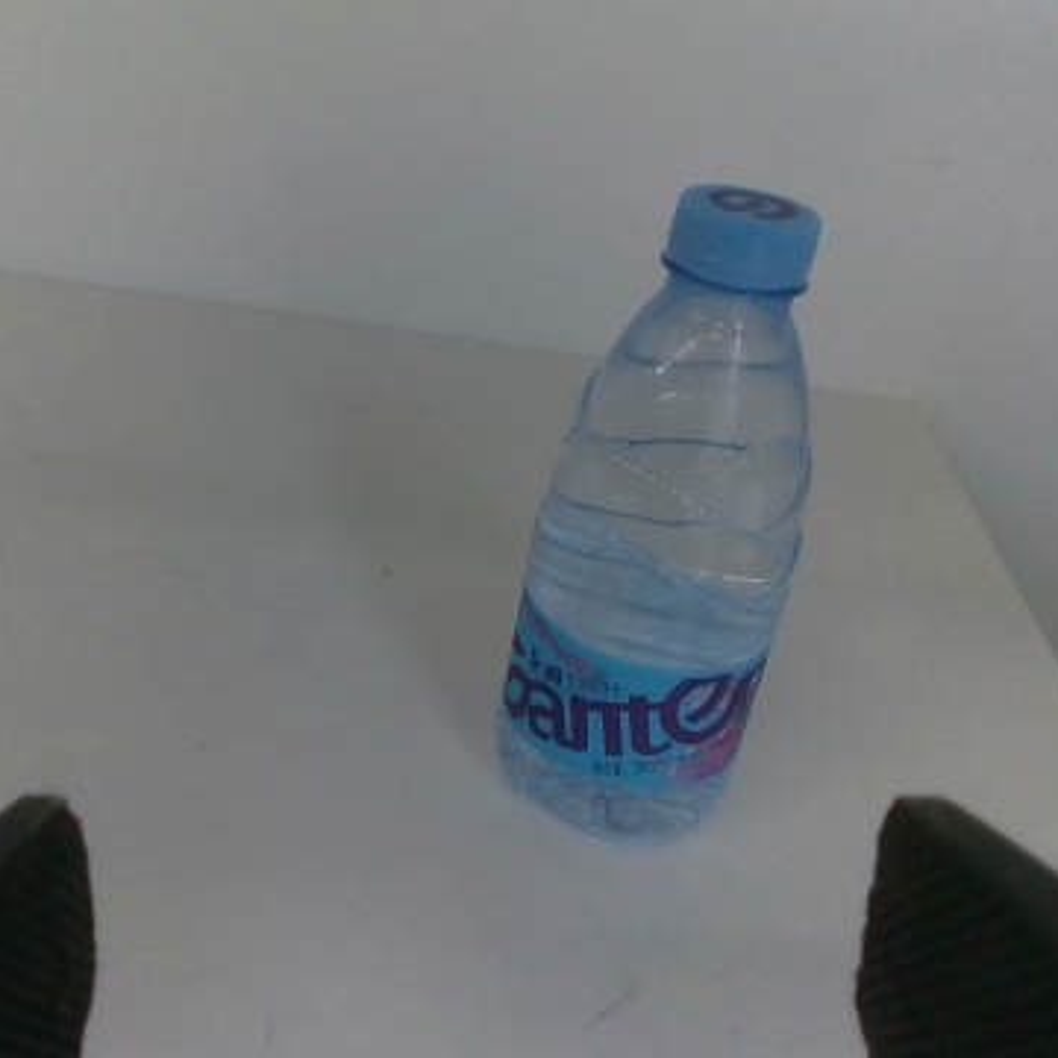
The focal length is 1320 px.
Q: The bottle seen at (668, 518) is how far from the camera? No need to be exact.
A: 30 centimetres
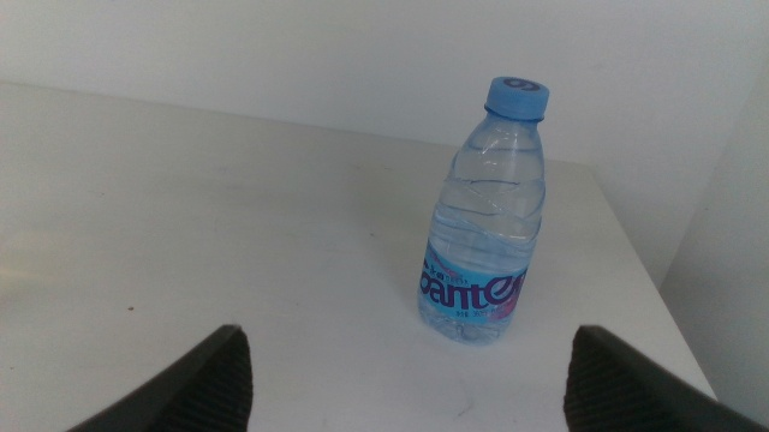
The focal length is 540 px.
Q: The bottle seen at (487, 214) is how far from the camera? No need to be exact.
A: 30 centimetres
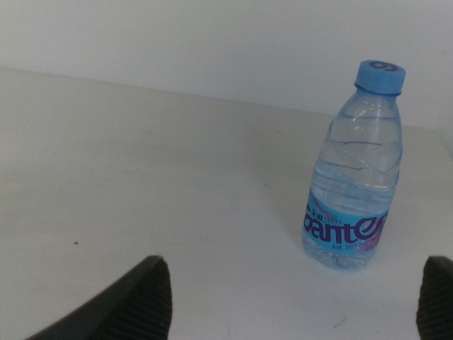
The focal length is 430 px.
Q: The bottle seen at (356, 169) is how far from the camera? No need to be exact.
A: 30 centimetres
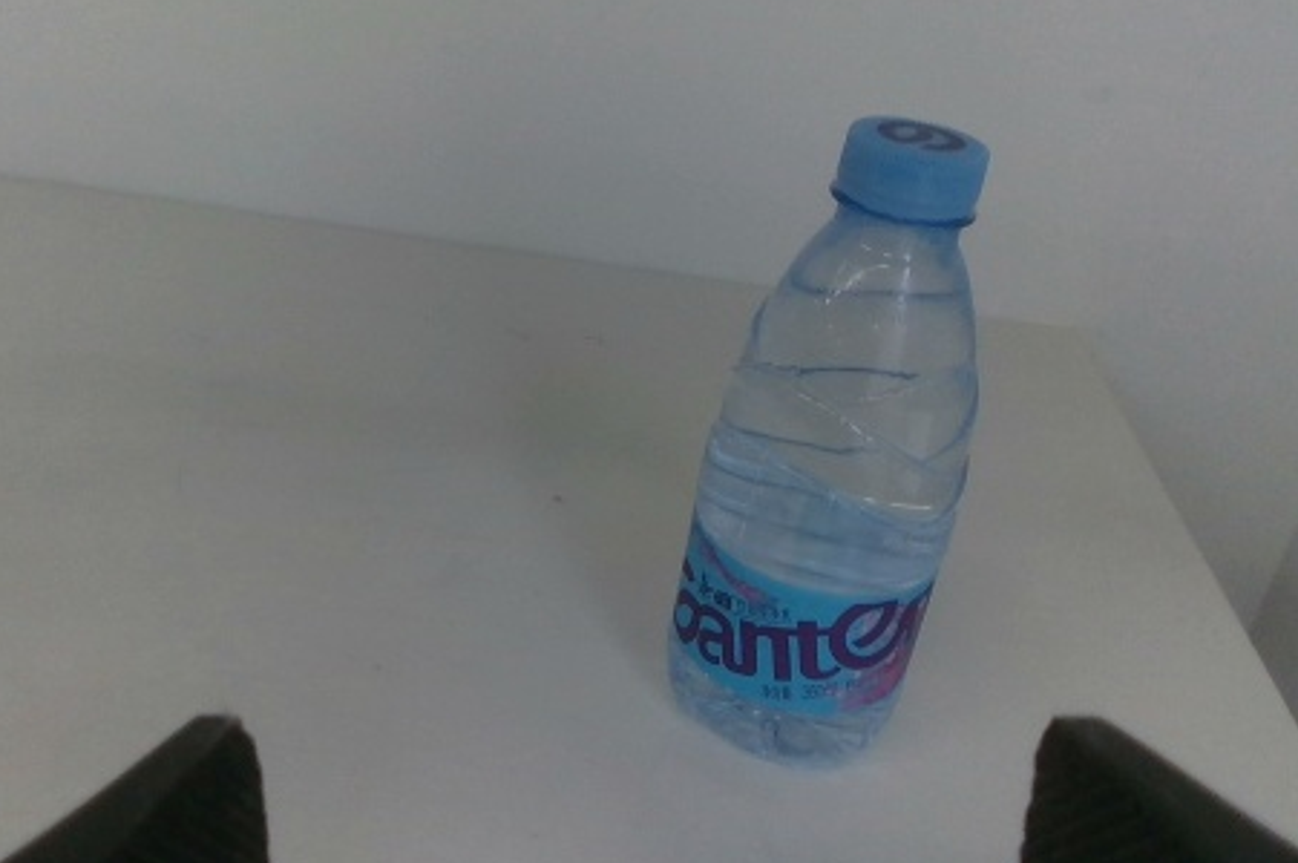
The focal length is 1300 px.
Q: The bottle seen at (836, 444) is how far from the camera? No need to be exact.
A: 30 centimetres
